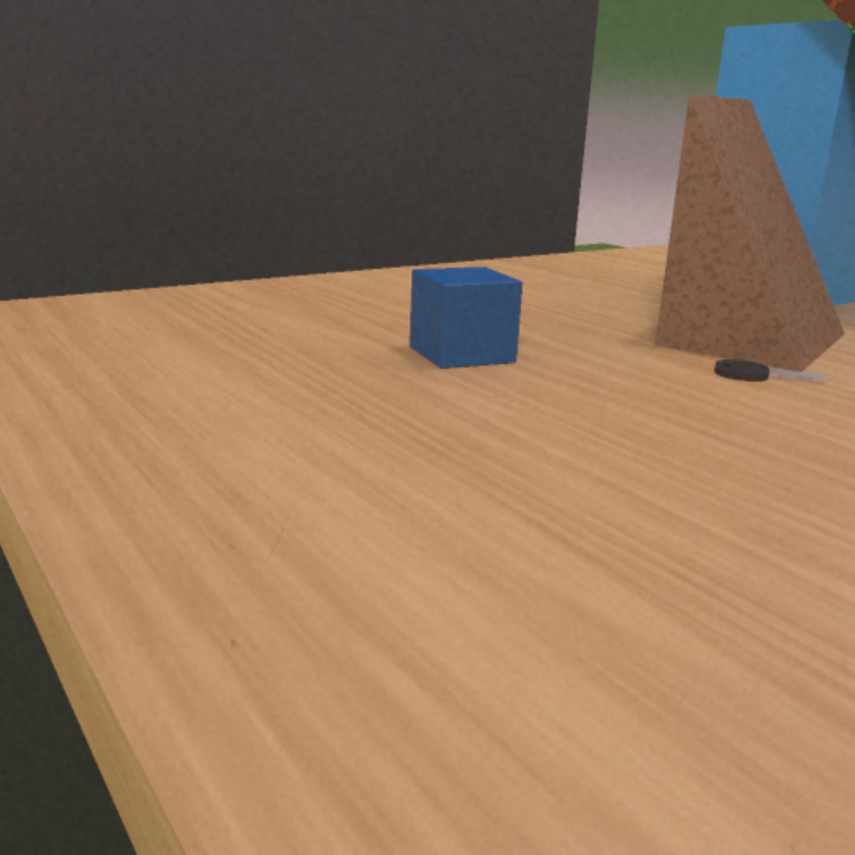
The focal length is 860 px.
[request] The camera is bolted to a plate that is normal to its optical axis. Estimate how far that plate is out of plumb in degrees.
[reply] Approximately 20°
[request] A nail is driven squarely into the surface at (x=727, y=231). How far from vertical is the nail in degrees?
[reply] Approximately 90°
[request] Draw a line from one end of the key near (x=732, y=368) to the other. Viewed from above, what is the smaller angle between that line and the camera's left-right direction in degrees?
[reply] Approximately 15°
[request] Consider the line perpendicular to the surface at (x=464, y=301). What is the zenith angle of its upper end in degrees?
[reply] Approximately 90°
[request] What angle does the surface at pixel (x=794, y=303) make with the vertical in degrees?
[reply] Approximately 31°
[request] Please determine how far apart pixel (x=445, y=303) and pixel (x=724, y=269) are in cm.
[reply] Approximately 12.0 cm
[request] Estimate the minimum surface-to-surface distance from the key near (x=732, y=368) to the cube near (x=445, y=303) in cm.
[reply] Approximately 7.8 cm
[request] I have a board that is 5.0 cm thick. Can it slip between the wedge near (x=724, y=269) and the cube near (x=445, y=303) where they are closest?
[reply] Yes
